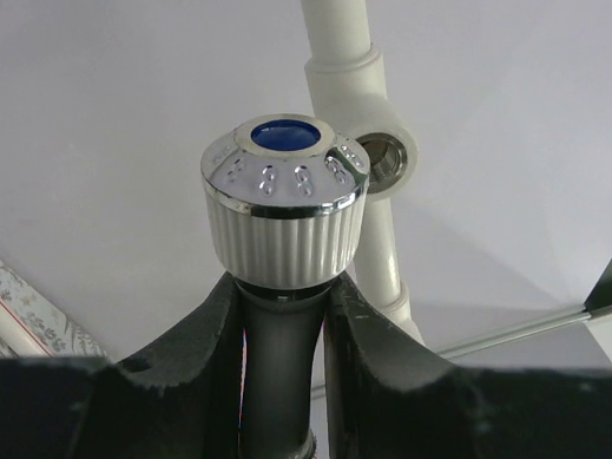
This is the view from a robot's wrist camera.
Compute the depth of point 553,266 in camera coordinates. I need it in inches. Around 34.7 inches.
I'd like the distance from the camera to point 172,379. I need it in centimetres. That's 6.4 centimetres.
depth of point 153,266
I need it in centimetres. 61.5 centimetres, roughly.
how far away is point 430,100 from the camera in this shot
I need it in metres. Roughly 0.515 metres.
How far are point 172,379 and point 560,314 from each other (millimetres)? Around 1187 millimetres, point to point.
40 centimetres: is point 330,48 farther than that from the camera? No
